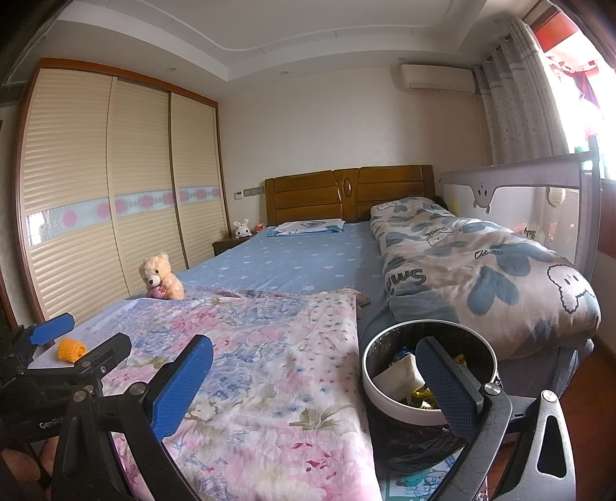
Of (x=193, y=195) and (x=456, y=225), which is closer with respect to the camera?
(x=456, y=225)

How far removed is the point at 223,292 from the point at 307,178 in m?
1.862

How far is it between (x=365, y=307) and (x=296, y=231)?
1.526 m

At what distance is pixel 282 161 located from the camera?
100.63 inches

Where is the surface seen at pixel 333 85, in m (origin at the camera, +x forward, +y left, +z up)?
(2.214, -0.270, 1.818)

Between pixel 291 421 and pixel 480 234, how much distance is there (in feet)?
2.870

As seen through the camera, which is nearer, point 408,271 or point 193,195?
point 408,271

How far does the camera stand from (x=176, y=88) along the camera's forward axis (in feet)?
5.999

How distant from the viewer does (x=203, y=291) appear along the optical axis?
905 millimetres

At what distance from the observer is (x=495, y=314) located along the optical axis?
1.100ft

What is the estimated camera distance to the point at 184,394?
0.264 feet

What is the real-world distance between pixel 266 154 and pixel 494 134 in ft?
8.099

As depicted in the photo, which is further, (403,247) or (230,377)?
(403,247)

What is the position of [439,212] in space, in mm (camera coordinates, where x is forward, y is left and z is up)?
(1641, -997, 298)

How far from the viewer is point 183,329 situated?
19.49 inches

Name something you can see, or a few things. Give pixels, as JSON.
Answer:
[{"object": "trash bin", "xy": [387, 394]}]

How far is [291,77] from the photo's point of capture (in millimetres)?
2260

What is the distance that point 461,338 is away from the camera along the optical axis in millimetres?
327
